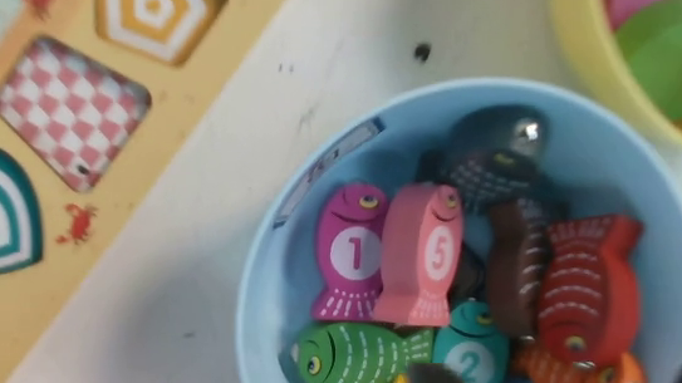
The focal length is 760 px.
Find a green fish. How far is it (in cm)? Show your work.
Location: (349, 359)
Endpoints: (294, 361), (430, 361)
Span in pixels = 430 - 294 = 136 px
Actual span ≈ 3.7 cm
Distance = focal length × actual span / span in pixels = 760 × 3.7 / 136 = 20.7 cm
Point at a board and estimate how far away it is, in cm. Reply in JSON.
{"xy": [48, 77], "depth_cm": 21.6}
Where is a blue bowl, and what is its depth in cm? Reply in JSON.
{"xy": [609, 171], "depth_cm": 18.9}
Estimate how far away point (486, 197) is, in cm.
20.0
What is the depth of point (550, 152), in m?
0.195
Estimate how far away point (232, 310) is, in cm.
23.3
